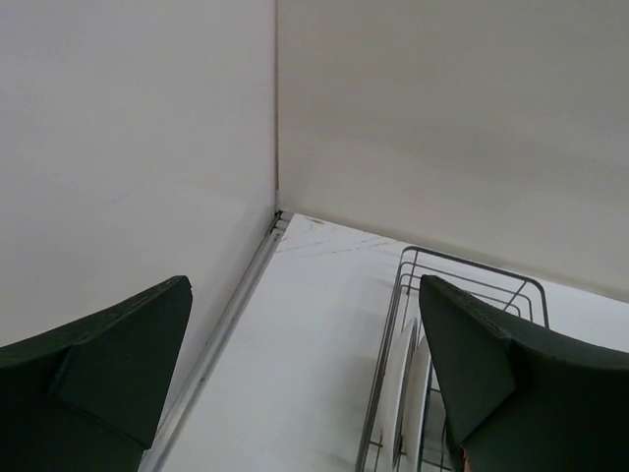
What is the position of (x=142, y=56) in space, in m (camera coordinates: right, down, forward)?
(-0.159, -0.169, 0.348)

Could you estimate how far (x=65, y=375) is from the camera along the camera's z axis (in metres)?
0.072

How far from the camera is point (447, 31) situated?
551 millimetres

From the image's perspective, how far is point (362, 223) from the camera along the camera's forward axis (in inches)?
34.06

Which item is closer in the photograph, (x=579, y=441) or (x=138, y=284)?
(x=579, y=441)

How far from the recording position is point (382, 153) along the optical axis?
2.376 ft

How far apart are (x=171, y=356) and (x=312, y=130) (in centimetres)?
65.8

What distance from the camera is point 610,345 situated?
696 millimetres

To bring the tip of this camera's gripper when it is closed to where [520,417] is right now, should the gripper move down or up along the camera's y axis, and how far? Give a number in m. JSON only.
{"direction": "down", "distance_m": 0.020}

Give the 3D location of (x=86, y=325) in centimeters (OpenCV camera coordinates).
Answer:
(-5.6, 2.0, 9.2)

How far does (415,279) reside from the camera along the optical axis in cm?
77.2

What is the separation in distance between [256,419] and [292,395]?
0.215ft

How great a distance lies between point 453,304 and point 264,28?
1.928 ft

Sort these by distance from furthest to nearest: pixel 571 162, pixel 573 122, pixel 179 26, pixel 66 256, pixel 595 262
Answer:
pixel 595 262 → pixel 571 162 → pixel 573 122 → pixel 179 26 → pixel 66 256

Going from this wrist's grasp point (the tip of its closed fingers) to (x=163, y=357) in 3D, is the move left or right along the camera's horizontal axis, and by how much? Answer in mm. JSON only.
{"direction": "left", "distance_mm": 42}

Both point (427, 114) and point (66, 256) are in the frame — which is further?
point (427, 114)

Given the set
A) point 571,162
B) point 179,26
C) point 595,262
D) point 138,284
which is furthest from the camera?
point 595,262

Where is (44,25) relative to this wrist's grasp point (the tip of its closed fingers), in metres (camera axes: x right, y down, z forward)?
(-0.174, -0.159, 0.101)

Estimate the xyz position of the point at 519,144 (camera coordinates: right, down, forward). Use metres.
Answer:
(0.336, -0.162, 0.634)

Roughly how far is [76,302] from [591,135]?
726 mm

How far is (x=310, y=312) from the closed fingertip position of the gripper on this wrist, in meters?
0.578

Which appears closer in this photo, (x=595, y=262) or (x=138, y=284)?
(x=138, y=284)

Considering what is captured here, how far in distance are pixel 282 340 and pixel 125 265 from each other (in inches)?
13.17

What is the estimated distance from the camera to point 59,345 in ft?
0.261

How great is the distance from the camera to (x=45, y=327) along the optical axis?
32.6cm

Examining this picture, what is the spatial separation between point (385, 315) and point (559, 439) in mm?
667

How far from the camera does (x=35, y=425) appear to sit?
65 millimetres
